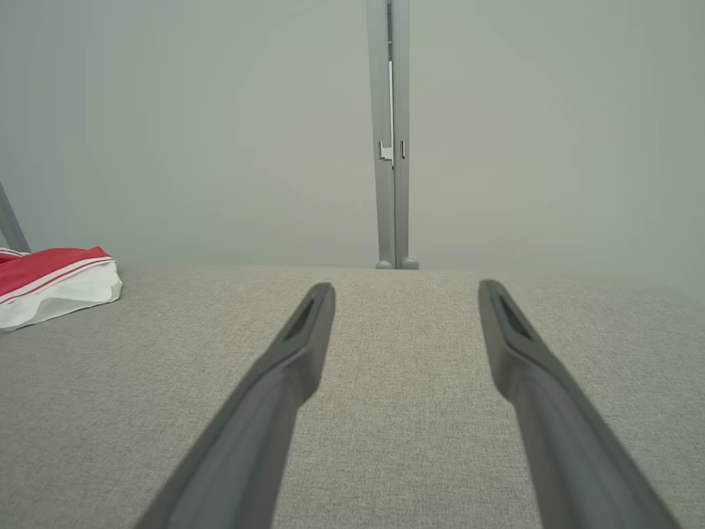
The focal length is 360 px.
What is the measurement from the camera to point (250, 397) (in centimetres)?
7.0

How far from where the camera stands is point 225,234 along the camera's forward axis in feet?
2.812

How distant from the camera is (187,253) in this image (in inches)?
35.46

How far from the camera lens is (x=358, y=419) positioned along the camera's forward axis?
0.259 metres

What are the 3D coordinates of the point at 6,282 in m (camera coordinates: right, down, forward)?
(-0.409, 0.021, 0.454)

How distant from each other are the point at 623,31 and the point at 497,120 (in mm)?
249

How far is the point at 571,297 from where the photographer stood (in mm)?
394

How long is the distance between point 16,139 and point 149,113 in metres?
0.360

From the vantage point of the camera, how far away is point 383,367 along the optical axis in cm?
30.3

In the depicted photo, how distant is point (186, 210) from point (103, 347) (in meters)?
0.546

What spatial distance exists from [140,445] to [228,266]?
0.964 ft

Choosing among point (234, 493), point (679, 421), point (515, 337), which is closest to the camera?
point (234, 493)

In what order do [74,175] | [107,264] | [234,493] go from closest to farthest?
[234,493] < [107,264] < [74,175]

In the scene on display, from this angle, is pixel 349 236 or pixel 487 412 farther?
pixel 349 236

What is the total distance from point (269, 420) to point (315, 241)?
76.0cm

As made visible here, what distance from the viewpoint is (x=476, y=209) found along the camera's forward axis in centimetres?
72.7

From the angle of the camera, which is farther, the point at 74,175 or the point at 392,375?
the point at 74,175

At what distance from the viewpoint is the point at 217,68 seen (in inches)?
27.71

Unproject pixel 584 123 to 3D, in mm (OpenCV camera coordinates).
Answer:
(433, -264, 619)

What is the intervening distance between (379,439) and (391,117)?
59.9 cm

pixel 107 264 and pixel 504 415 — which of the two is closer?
pixel 504 415

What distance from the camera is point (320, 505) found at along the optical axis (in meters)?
0.210

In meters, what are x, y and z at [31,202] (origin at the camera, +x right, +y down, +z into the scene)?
(-0.777, -0.151, 0.927)
